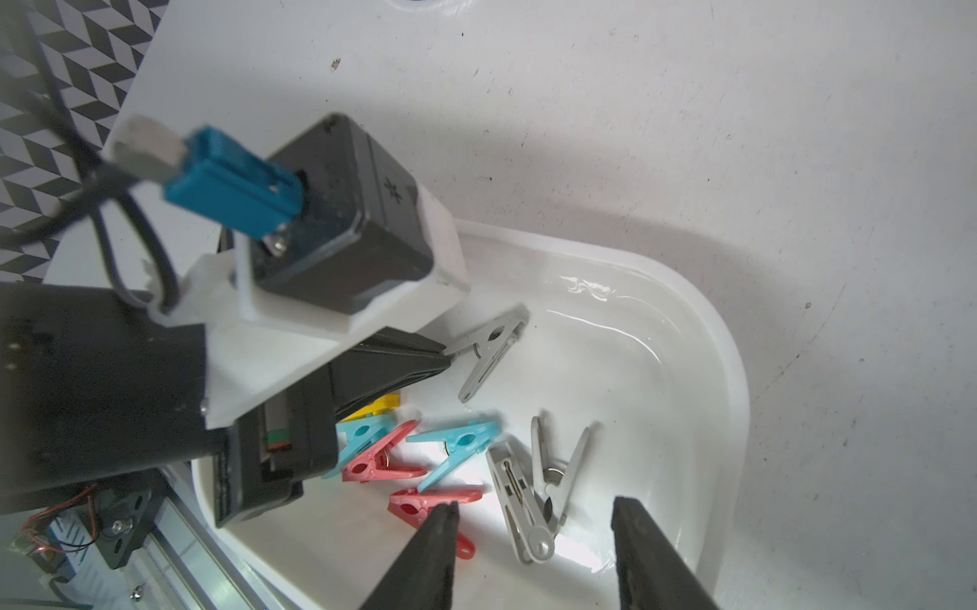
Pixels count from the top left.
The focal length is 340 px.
In which direction and by how much should the end effector translate sideways to align with the grey clothespin @ [496, 335]? -> 1.0 centimeters left
What lateral offset do the fingertips have to make up to be aligned with the light blue clothespin @ [466, 441]? -> 2.7 centimeters left
Along the gripper's pointing direction, how far is the fingertip plane from the light blue clothespin @ [466, 441]? -> Approximately 8.1 centimeters
Relative to the gripper, how far over to the left or right is the red clothespin @ [412, 505]? -> 5.8 centimeters left
fingertips to the grey clothespin @ [496, 335], forward component along the gripper's pointing direction only? -> Approximately 11.3 centimeters
